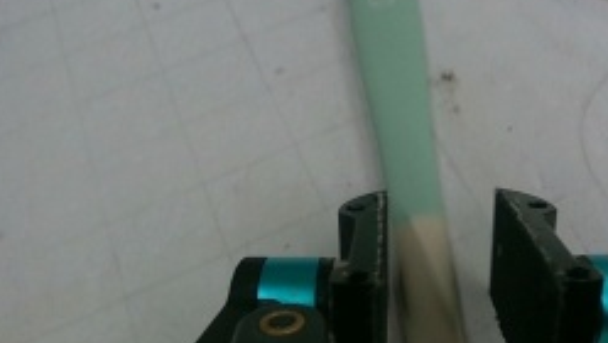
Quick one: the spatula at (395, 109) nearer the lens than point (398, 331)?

no

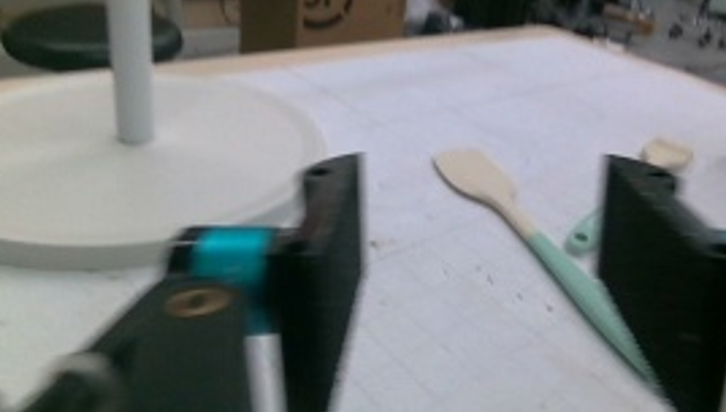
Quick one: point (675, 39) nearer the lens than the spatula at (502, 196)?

no

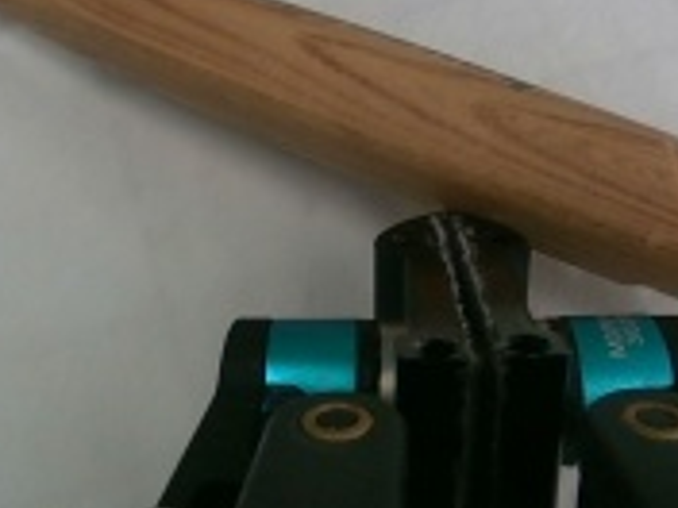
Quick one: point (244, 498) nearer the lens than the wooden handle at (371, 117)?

yes

